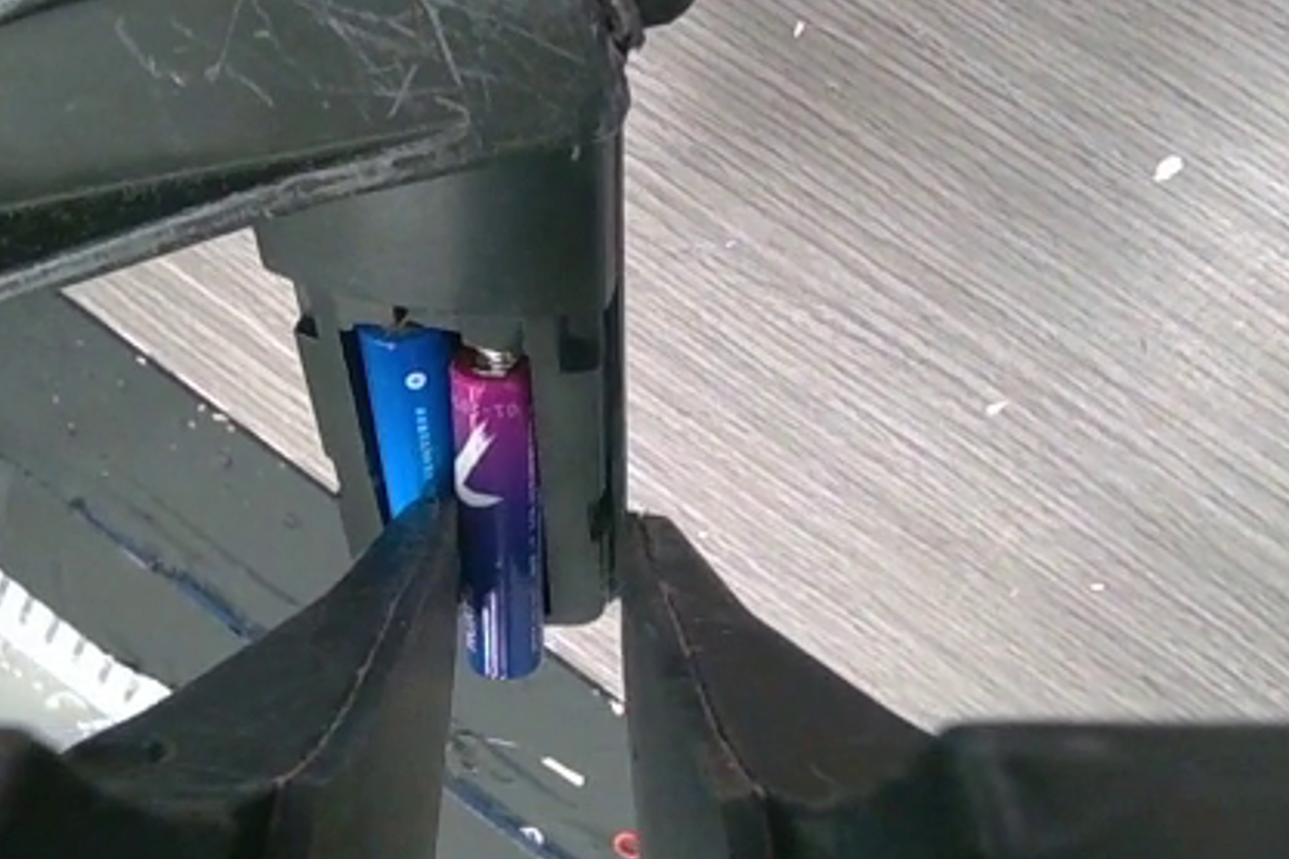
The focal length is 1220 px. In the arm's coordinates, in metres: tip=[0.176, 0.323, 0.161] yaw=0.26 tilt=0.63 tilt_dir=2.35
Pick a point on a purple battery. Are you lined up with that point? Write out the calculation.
Purple battery: pixel (502, 613)
Where the gripper would land if it went straight down: (535, 528)
Gap right in the picture ≈ -0.003 m
Gap up in the picture ≈ -0.010 m
Picture right, in the arm's axes = (cos(yaw), sin(yaw)) = (cos(0.26), sin(0.26)) = (0.966, 0.257)
Picture up, in the arm's axes = (-sin(yaw), cos(yaw)) = (-0.257, 0.966)
Move = gap right × picture right + gap up × picture up = -0.003 × (0.966, 0.257) + (-0.010) × (-0.257, 0.966) = (0.000, -0.010) m
Goal = tip + move = (0.176, 0.323) + (0.000, -0.010) = (0.176, 0.313) m
Length of the move = √(0.000² + (-0.010)²) = 0.010 m
Lined up (within 0.02 m)? 0.010 < 0.02, so yes
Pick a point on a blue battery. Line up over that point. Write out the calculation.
Blue battery: pixel (406, 359)
Where the gripper would land if it went straight down: (535, 528)
Gap right in the picture ≈ -0.010 m
Gap up in the picture ≈ 0.025 m
Picture right, in the arm's axes = (cos(yaw), sin(yaw)) = (cos(0.26), sin(0.26)) = (0.966, 0.257)
Picture up, in the arm's axes = (-sin(yaw), cos(yaw)) = (-0.257, 0.966)
Move = gap right × picture right + gap up × picture up = -0.010 × (0.966, 0.257) + 0.025 × (-0.257, 0.966) = (-0.016, 0.022) m
Goal = tip + move = (0.176, 0.323) + (-0.016, 0.022) = (0.160, 0.345) m
Length of the move = √((-0.016)² + 0.022²) = 0.027 m
Lined up to begin with (within 0.02 m)? 0.027 ≥ 0.02, so no
